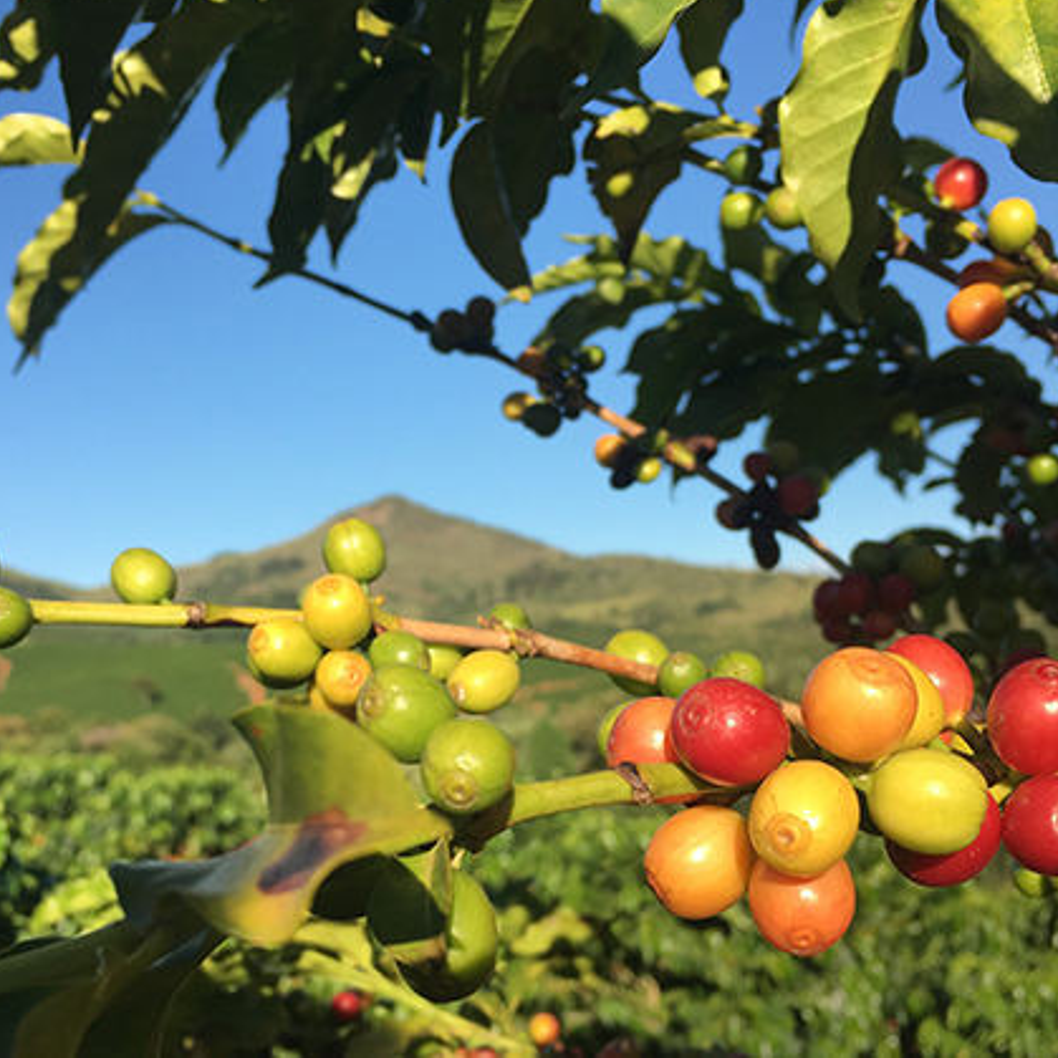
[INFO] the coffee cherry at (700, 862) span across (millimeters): 14
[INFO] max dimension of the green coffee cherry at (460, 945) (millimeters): 15
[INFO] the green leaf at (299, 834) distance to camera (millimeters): 119
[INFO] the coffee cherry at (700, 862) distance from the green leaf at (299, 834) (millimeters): 55
